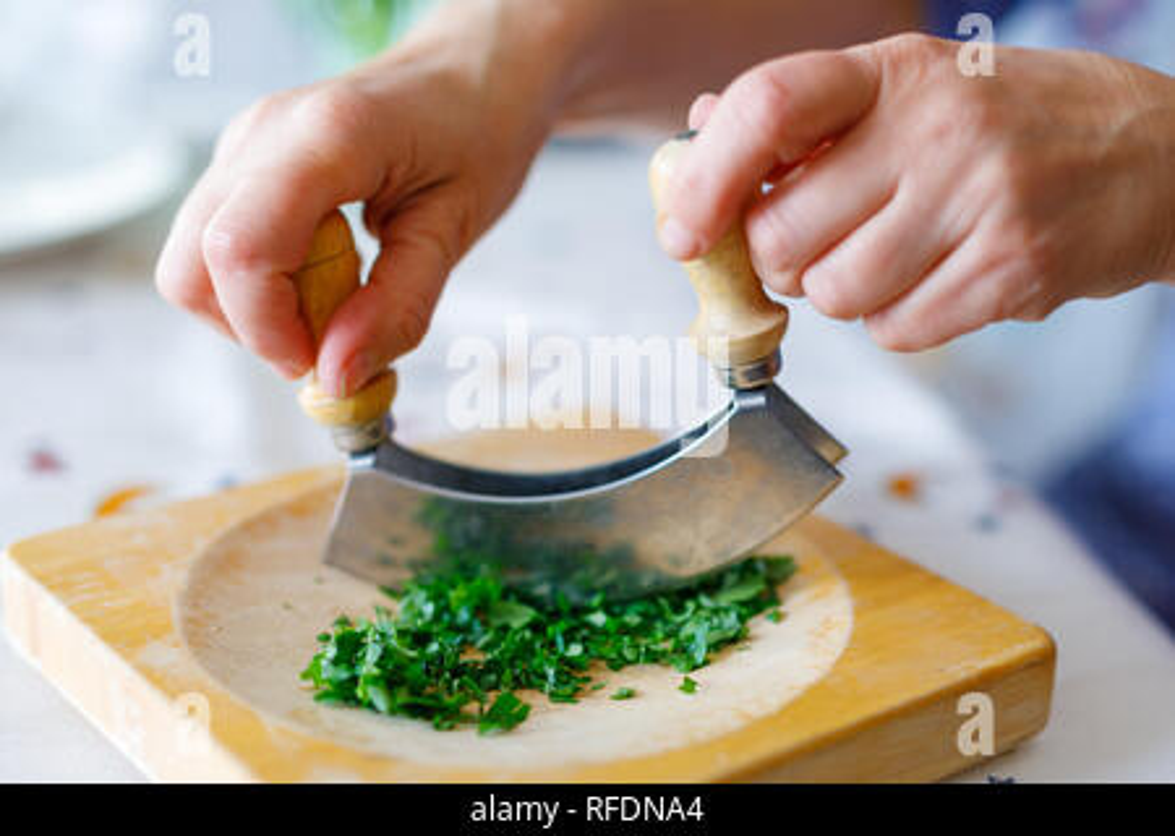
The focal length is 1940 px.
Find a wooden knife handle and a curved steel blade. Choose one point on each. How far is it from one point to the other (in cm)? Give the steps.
Wooden knife handle: pixel (724, 288), depth ≈ 48.7 cm
Curved steel blade: pixel (594, 508), depth ≈ 54.0 cm
Difference in the image plane ≈ 6.6 cm
Depth difference = 54.0 - 48.7 = 5.3 cm
Straight-line distance = sqrt(difference in the image plane^2 + depth difference^2) = sqrt(6.6^2 + 5.3^2) = 8.5 cm
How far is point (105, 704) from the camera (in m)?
0.498
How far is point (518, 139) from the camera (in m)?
0.608
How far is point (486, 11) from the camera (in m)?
0.620
